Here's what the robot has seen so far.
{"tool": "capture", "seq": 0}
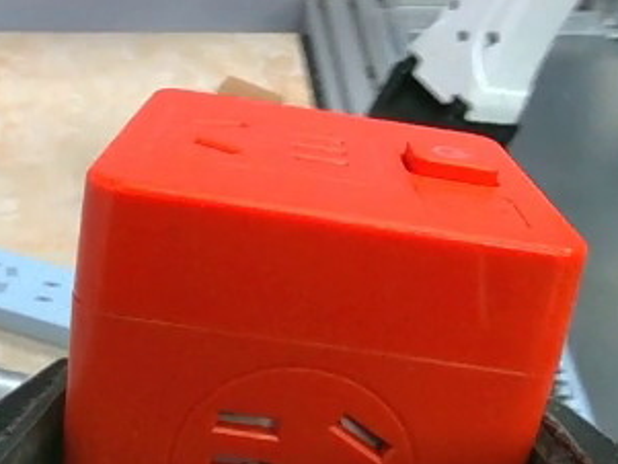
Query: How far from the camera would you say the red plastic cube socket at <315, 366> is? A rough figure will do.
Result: 10 cm.
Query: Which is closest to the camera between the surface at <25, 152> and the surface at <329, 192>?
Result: The surface at <329, 192>.
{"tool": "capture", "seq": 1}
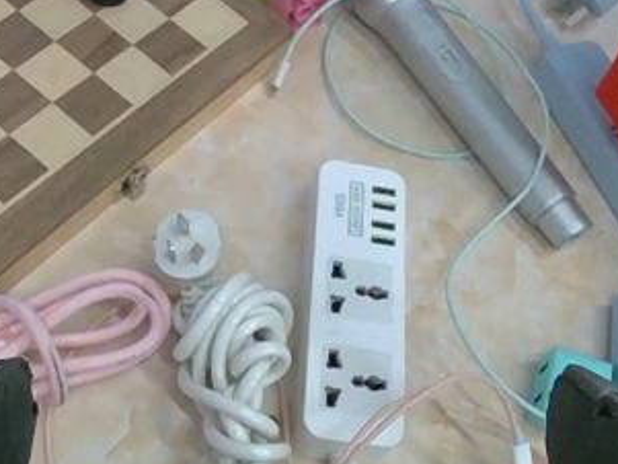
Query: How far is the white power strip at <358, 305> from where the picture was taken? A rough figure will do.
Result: 45 cm.
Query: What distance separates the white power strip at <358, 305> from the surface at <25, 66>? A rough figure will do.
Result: 22 cm.
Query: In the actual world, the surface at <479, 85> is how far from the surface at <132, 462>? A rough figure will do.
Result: 30 cm.
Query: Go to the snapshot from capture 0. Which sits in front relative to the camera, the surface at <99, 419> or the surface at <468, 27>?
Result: The surface at <99, 419>.
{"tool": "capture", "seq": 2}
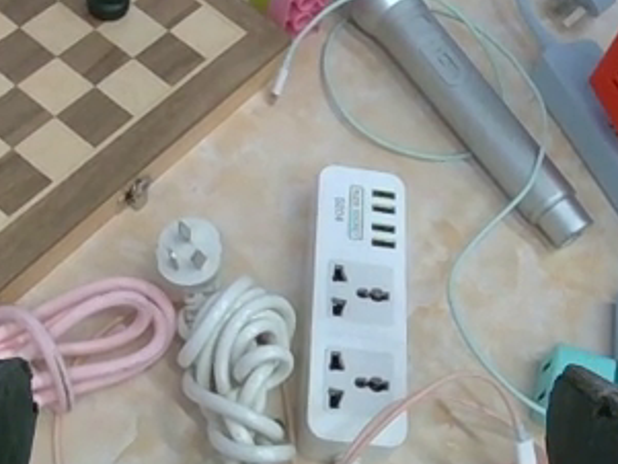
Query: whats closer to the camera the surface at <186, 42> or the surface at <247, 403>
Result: The surface at <247, 403>.
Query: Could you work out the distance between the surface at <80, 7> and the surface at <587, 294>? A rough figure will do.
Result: 34 cm.
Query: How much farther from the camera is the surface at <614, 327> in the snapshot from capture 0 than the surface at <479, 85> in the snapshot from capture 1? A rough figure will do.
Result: 10 cm.
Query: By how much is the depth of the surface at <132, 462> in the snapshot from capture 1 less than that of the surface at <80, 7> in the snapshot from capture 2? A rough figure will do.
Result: 12 cm.
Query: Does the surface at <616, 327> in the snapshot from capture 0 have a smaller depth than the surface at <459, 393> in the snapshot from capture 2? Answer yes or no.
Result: No.
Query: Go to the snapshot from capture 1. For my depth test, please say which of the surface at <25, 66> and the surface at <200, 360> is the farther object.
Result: The surface at <25, 66>.
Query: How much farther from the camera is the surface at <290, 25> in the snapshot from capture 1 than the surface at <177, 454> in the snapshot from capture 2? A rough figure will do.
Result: 12 cm.
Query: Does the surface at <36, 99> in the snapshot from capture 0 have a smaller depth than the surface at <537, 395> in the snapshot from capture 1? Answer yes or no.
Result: No.
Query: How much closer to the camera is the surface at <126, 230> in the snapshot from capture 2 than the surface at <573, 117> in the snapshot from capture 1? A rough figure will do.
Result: 9 cm.
